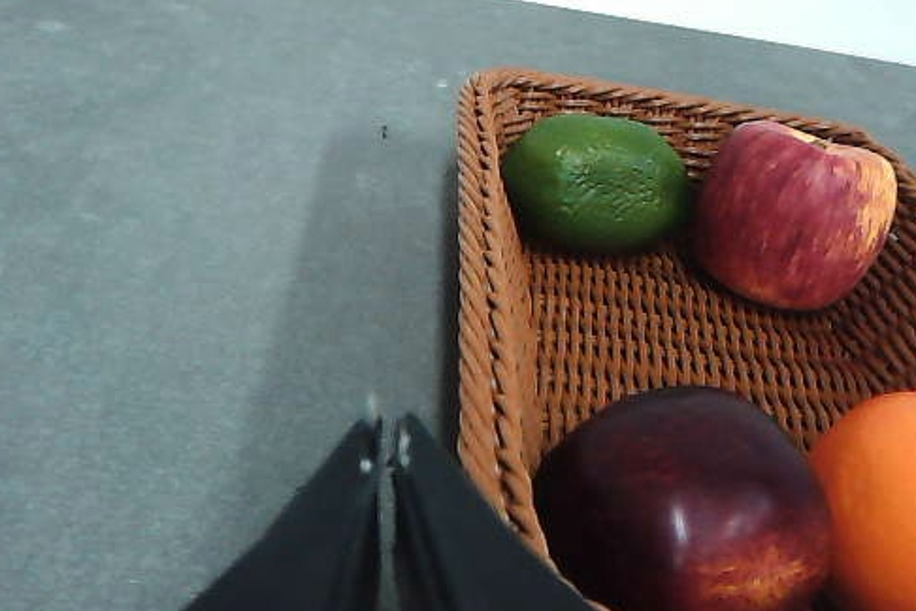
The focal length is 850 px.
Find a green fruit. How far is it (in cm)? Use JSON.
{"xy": [594, 181], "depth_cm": 34.1}
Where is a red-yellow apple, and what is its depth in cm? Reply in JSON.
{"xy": [792, 214], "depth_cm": 32.2}
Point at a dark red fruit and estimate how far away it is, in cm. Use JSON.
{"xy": [687, 511], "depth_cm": 19.0}
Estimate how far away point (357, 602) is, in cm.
8.9
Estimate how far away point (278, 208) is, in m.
0.390
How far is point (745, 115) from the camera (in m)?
0.399
